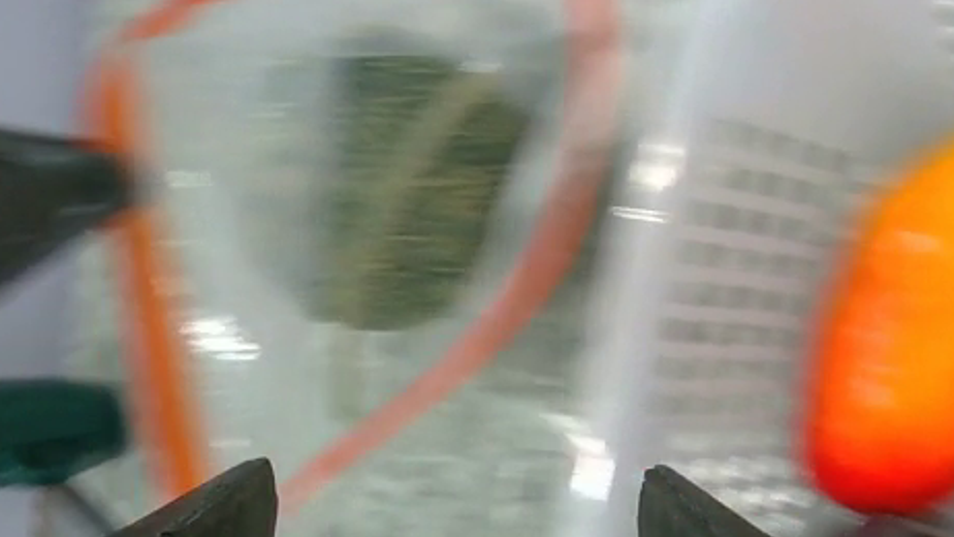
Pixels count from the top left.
Teleop check — nudging the hand 1 inch forward, would it still be short of the orange-red tomato at (x=930, y=333)?
Yes

By how much, and which way, is the orange-red tomato at (x=930, y=333) off to the side of the gripper?
4.7 inches right

